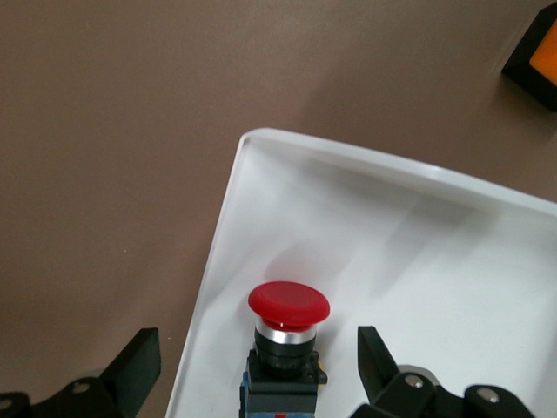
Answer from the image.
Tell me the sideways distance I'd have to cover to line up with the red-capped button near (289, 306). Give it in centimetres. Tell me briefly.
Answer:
Best guess: 1.5 cm right.
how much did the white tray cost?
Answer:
can't tell from the photo
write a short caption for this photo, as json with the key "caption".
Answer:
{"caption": "a red push button in a white tray on a brown surface, seen between gripper fingers"}
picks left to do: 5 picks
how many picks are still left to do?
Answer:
there are 5 picks left to do.
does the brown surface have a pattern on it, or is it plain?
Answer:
it looks plain, with no printed pattern.
